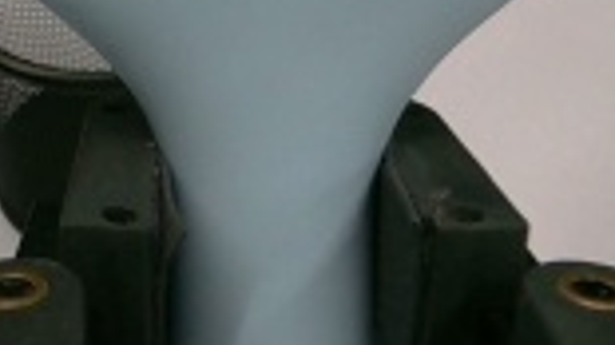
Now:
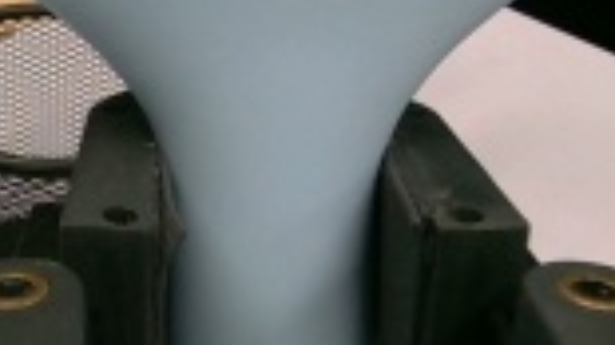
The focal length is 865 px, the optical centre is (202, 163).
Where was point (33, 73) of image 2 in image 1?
out of view
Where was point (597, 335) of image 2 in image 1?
on the gripper
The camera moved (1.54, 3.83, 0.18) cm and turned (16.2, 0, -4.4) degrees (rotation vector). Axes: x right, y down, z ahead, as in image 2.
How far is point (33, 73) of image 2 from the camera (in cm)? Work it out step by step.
In image 1: out of view, so can't triangulate
Estimated depth ≈ 29.6 cm
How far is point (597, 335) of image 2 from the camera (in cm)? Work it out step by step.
In image 1: it moves with the camera, so can't triangulate
Estimated depth ≈ 6.7 cm
